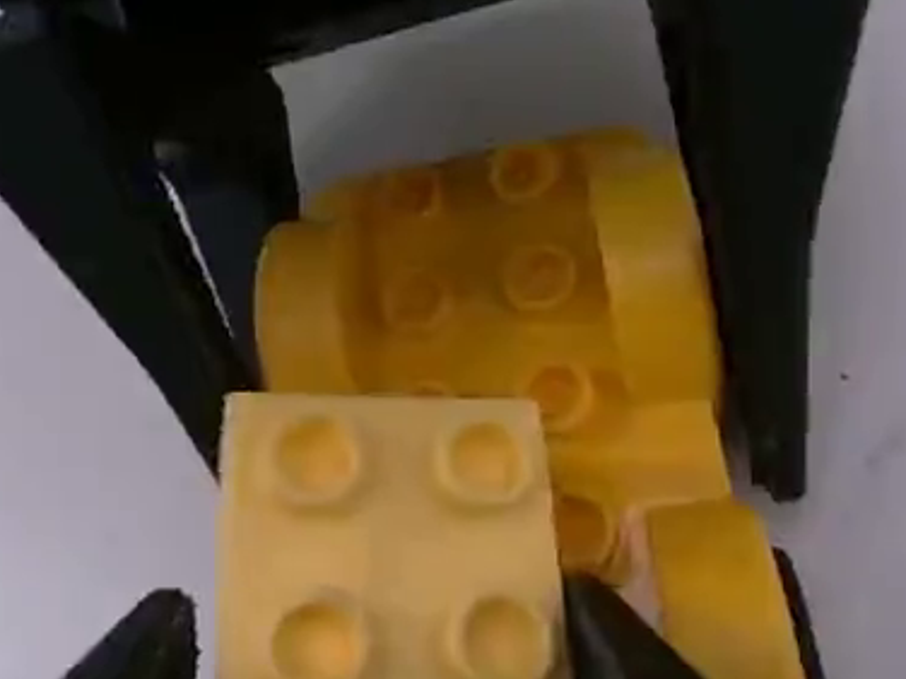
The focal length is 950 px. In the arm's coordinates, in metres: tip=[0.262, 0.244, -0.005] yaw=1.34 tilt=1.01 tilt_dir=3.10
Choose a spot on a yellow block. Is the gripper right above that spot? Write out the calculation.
Yellow block: pixel (389, 533)
Where the gripper would land: (378, 636)
Offset right in the picture ~ 0.006 m
Offset up in the picture ~ 0.006 m
Picture right, in the arm's axes = (cos(yaw), sin(yaw)) = (cos(1.34), sin(1.34)) = (0.229, 0.973)
Picture up, in the arm's axes = (-sin(yaw), cos(yaw)) = (-0.973, 0.229)
Move = offset right * picture right + offset up * picture up = 0.006 * (0.229, 0.973) + 0.006 * (-0.973, 0.229) = (-0.004, 0.007) m
Target = tip + move = (0.262, 0.244) + (-0.004, 0.007) = (0.258, 0.251) m
Distance to move = sqrt((-0.004)**2 + 0.007**2) = 0.008 m
Lined up (within 0.02 m)? 0.008 < 0.02, so yes
